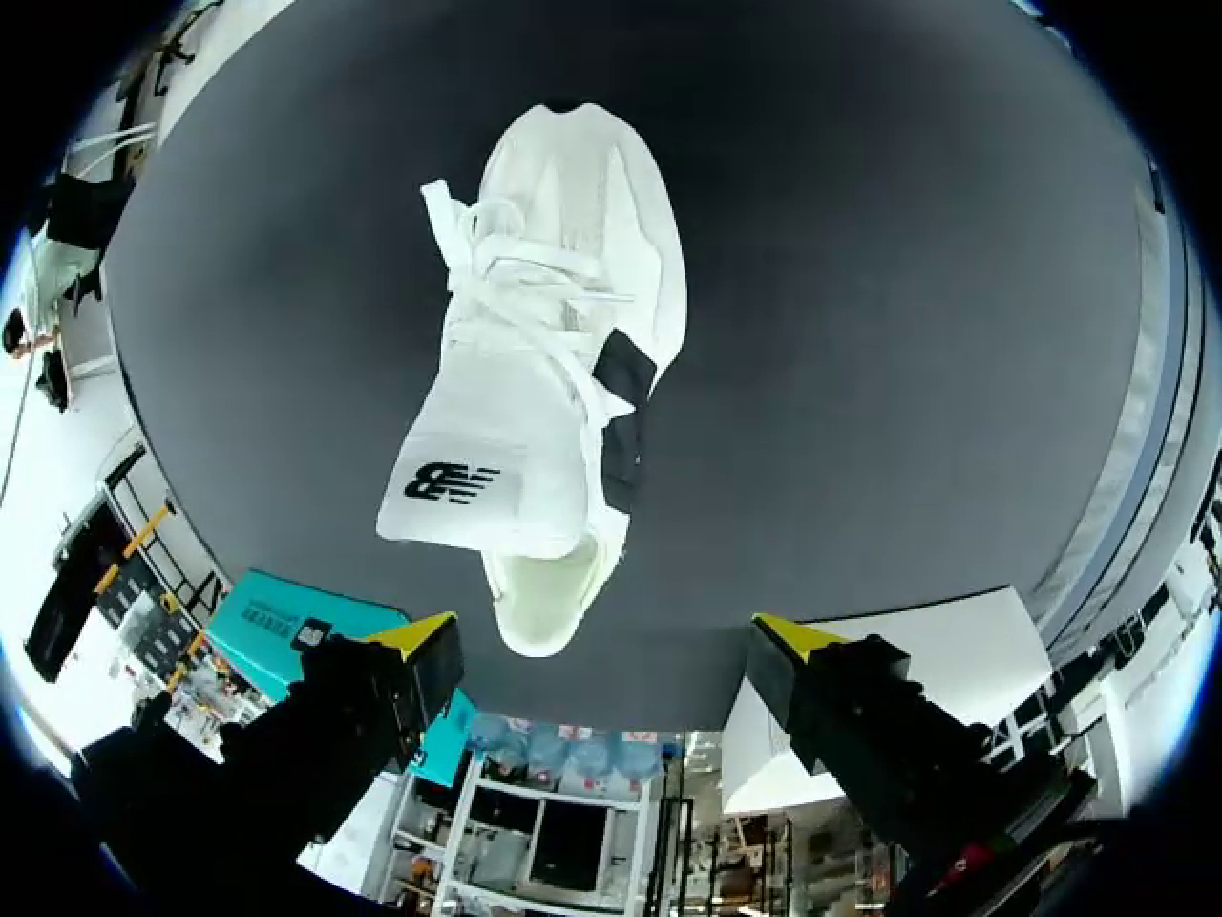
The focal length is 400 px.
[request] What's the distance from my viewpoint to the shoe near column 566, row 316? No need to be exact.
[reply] I'd say 14 centimetres.
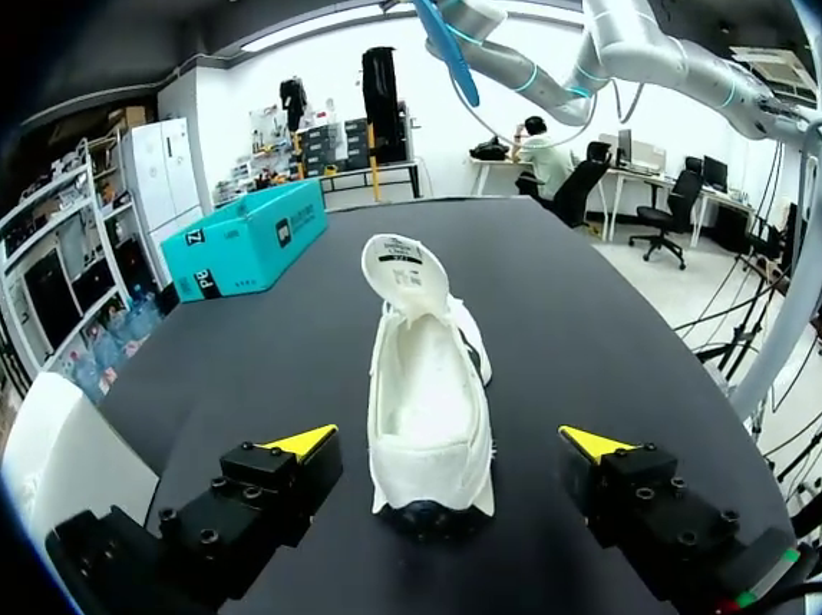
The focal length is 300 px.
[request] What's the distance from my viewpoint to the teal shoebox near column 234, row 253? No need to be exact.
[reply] I'd say 46 centimetres.
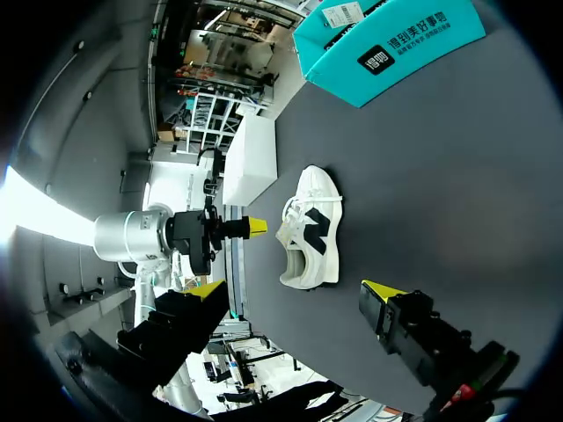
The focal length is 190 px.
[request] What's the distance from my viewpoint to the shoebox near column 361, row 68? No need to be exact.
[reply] I'd say 24 centimetres.
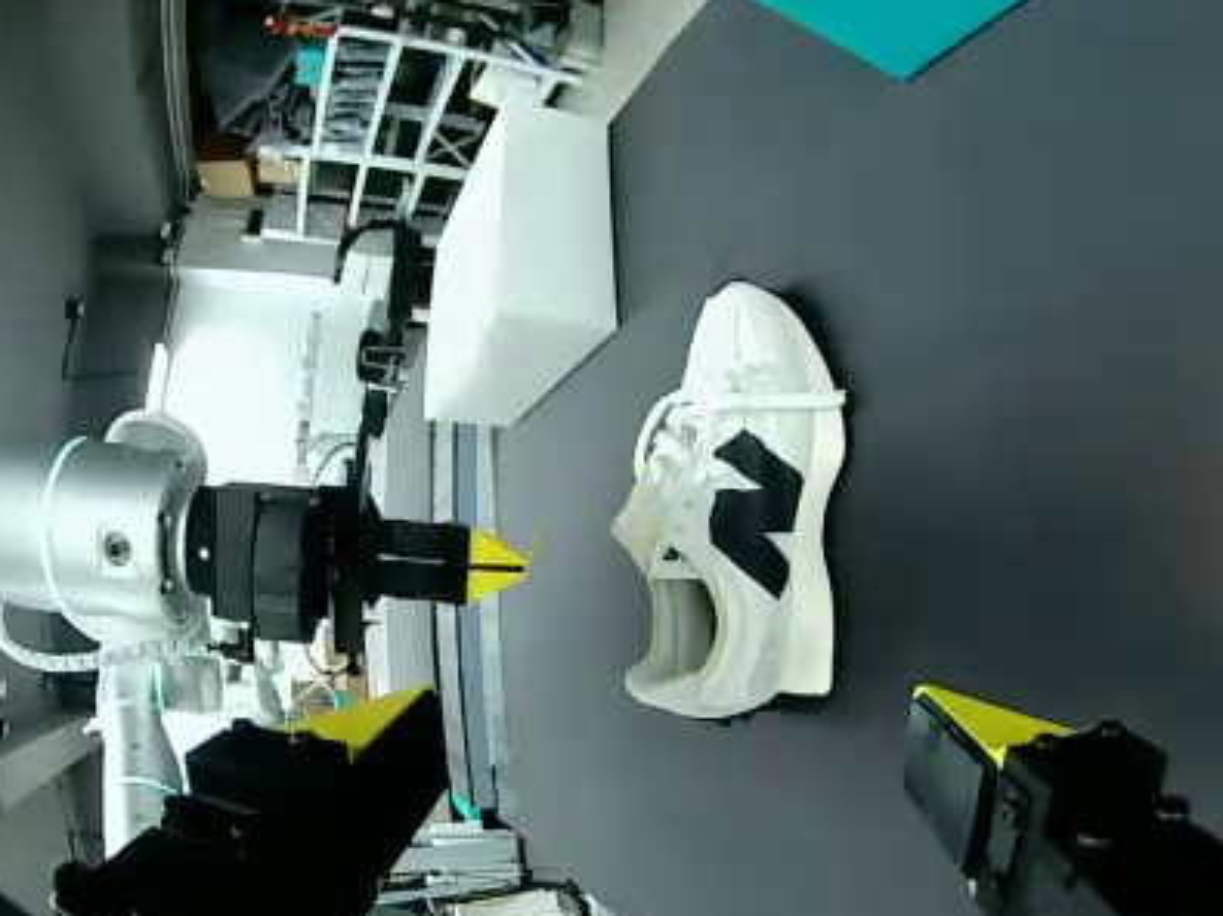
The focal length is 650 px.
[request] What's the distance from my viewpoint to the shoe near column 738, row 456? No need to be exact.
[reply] I'd say 39 centimetres.
